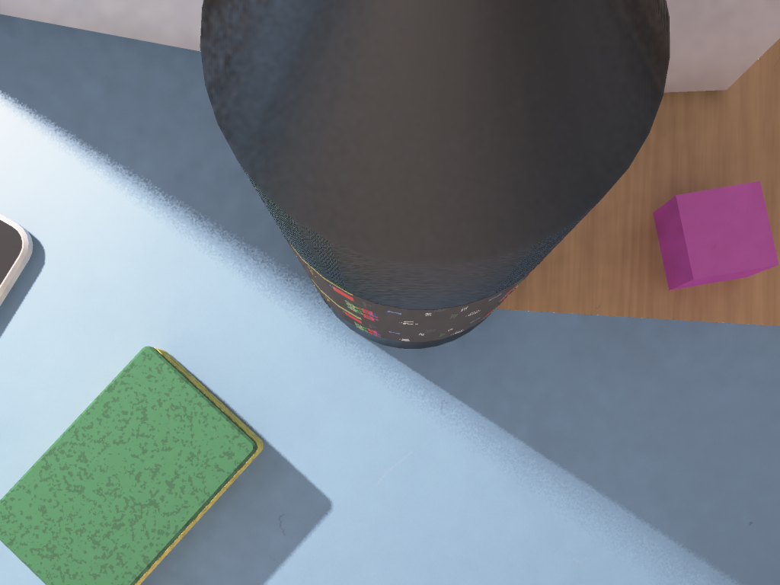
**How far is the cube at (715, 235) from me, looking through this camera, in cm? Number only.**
37.7

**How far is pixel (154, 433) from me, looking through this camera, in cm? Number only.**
37.6

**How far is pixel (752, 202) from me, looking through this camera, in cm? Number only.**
37.9

